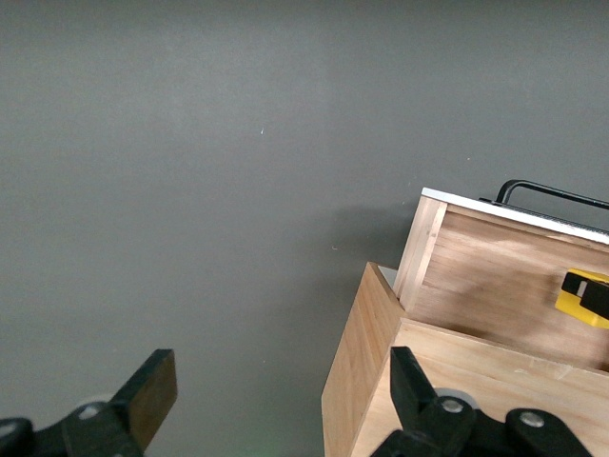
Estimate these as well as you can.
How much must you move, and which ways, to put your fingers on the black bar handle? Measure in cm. To bring the fingertips to the black bar handle, the gripper must move 22.7 cm right, 8.8 cm up and 24.3 cm forward.
